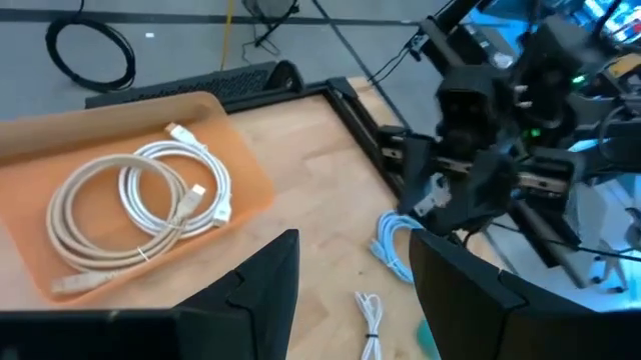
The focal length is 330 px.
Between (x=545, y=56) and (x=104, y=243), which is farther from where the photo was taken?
(x=104, y=243)

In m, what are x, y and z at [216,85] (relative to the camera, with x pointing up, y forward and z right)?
(0.281, 0.927, -0.304)

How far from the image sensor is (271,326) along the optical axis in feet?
0.236

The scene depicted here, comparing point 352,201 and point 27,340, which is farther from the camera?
point 352,201

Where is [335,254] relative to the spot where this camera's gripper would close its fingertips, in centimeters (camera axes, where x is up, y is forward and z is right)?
(-9.5, 40.8, 0.9)

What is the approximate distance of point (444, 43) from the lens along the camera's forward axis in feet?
2.902

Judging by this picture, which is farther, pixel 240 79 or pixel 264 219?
pixel 240 79

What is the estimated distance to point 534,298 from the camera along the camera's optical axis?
61mm

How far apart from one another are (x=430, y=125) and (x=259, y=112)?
2.502m

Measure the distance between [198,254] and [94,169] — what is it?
15.3cm

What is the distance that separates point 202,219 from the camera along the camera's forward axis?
1.344 feet

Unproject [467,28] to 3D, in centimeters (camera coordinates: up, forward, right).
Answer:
(41.3, 85.7, 38.4)

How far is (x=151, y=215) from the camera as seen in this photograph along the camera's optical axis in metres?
0.384

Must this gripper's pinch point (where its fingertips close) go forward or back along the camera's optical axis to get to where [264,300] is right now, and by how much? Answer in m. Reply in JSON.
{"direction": "back", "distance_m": 0.043}

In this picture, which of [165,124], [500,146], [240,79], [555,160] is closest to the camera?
[555,160]

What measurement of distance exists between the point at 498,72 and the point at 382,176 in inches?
16.20

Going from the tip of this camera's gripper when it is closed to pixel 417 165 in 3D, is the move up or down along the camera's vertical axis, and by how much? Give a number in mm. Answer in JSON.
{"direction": "up", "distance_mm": 36}

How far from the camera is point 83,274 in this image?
1.066 ft

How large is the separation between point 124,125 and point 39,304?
20.8 centimetres

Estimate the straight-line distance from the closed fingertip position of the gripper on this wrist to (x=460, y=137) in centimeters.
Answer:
23.7

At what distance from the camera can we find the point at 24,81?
121.0 centimetres

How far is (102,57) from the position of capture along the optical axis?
1400 mm

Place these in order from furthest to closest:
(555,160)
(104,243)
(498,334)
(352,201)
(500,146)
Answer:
1. (352,201)
2. (104,243)
3. (500,146)
4. (555,160)
5. (498,334)

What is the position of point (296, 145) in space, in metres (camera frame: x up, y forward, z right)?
(0.069, 0.590, -0.047)

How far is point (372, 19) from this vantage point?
10.600 ft

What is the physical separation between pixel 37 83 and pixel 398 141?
4.958 ft

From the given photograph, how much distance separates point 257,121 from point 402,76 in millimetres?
2725
